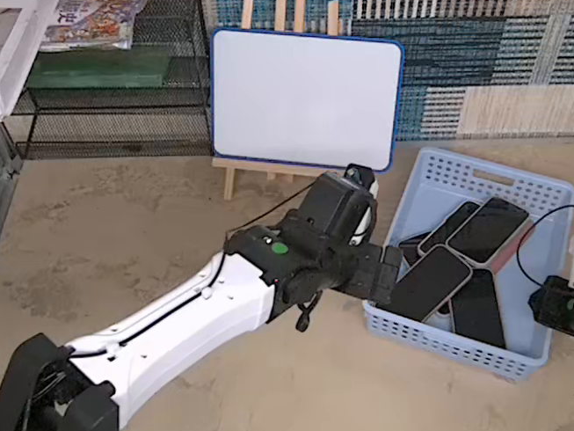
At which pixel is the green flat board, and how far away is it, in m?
(148, 67), 1.029 m
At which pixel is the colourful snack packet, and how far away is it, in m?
(102, 18), 0.858 m
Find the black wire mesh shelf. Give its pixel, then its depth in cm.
(149, 99), 117.0 cm
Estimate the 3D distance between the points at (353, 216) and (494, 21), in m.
0.581
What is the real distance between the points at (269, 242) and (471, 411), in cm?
45.3
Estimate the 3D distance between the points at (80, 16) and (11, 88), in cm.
15.1
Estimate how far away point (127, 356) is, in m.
0.491
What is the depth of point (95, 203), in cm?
115.8
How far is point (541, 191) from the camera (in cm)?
108.3
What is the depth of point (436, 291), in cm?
102.4
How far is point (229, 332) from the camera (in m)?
0.566
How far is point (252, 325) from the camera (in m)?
0.582
